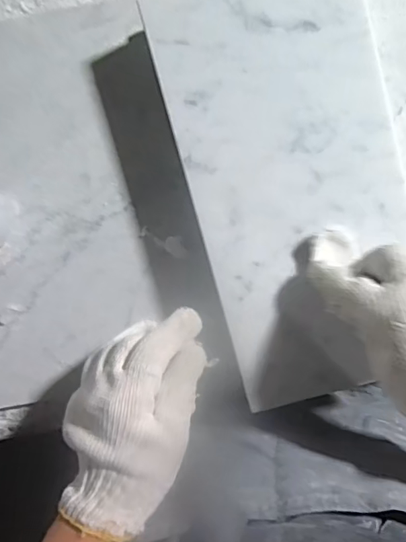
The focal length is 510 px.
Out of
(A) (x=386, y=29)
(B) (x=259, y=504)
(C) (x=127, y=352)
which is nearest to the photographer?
(B) (x=259, y=504)

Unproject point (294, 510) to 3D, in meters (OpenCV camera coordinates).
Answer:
(0.057, 0.150, 0.303)

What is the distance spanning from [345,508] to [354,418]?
12.7 cm

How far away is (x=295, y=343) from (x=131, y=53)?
10.31 inches

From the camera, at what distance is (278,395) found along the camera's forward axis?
1.239 ft

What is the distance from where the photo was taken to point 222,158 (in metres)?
0.37

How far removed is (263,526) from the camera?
0.31 m

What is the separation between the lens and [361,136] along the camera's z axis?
36.1 centimetres

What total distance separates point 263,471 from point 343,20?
1.030 feet

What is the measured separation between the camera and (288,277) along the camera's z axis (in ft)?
1.21

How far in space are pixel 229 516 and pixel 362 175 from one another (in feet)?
0.82

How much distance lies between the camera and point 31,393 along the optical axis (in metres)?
0.45

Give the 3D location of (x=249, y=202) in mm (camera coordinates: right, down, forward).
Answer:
(34, -48, 370)

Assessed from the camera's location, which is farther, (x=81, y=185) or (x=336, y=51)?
(x=81, y=185)

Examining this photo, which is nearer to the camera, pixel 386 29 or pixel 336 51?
pixel 336 51

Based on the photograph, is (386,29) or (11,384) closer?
(386,29)

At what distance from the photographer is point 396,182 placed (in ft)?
1.19

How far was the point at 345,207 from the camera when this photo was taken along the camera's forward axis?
1.188ft

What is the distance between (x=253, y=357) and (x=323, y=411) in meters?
0.10

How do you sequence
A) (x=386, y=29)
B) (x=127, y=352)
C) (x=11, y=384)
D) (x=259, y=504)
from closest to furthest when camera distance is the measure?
(x=259, y=504), (x=127, y=352), (x=386, y=29), (x=11, y=384)

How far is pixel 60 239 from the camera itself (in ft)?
1.44

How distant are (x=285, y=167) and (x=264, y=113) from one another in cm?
4.0

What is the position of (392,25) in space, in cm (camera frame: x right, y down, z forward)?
(15.0, -19.2, 40.4)
